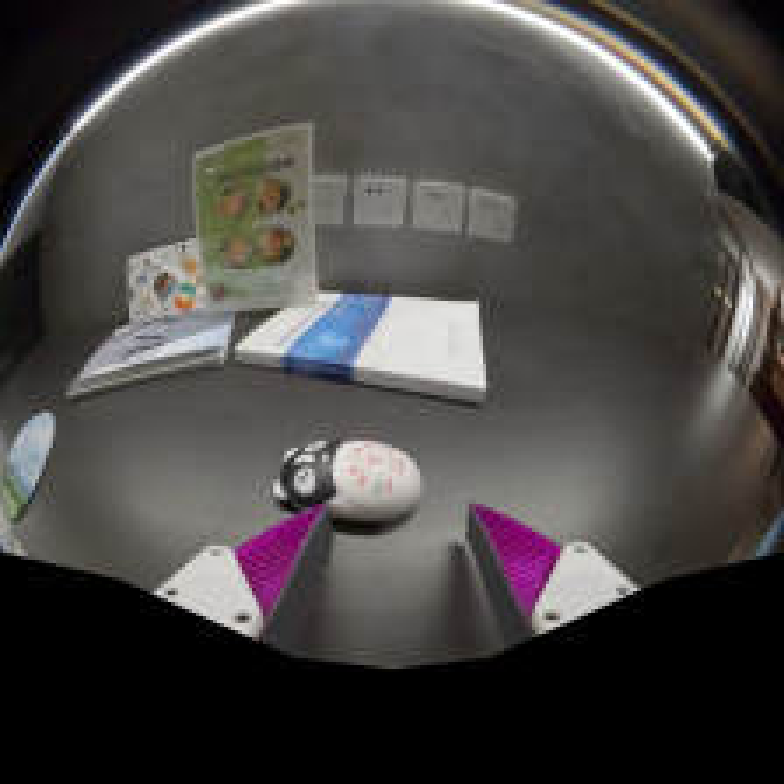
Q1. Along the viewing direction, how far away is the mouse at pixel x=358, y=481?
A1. 17.2 cm

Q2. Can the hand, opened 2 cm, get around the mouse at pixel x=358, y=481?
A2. no

